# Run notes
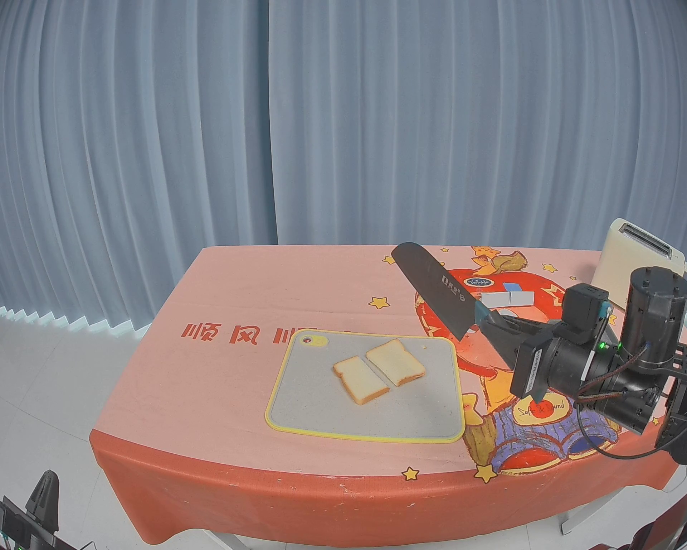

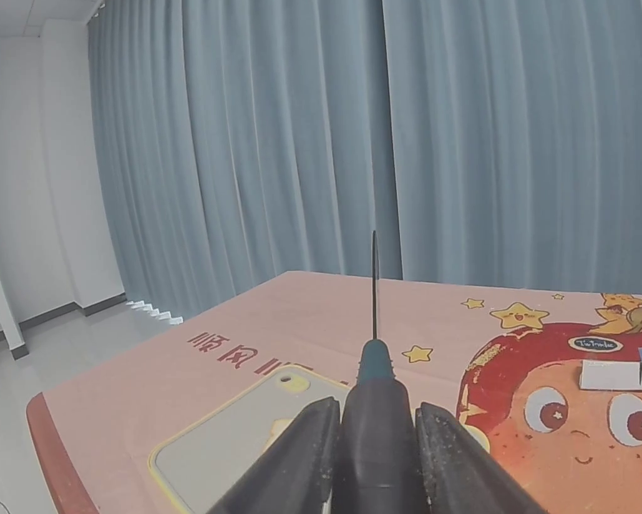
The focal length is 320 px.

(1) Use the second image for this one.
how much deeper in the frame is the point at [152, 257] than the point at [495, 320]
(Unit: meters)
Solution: It's 2.094 m deeper.
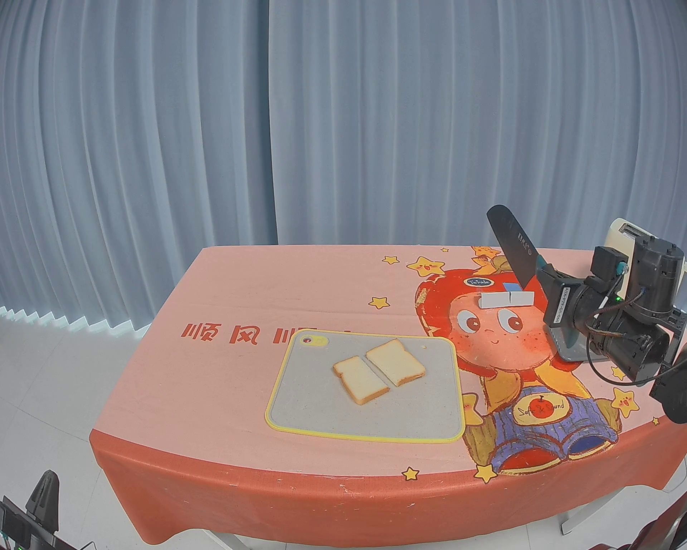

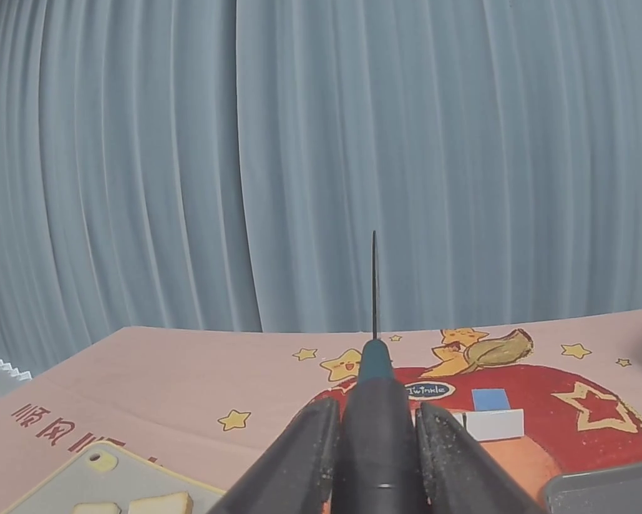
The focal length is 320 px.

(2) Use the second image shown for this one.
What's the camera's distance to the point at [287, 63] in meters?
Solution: I'd estimate 1.202 m.
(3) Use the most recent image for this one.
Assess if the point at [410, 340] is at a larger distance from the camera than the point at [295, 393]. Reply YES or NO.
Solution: YES.
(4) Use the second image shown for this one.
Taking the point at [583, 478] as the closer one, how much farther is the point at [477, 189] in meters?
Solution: About 0.775 m further away.
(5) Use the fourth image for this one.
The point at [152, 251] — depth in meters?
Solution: 1.249 m, roughly.
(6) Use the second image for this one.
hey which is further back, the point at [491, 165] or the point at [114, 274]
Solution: The point at [114, 274] is deeper.
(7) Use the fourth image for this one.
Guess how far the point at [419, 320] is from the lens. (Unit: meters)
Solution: The point at [419, 320] sits about 1.018 m away.
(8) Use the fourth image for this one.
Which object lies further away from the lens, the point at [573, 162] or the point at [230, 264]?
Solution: The point at [230, 264] sits farther back.
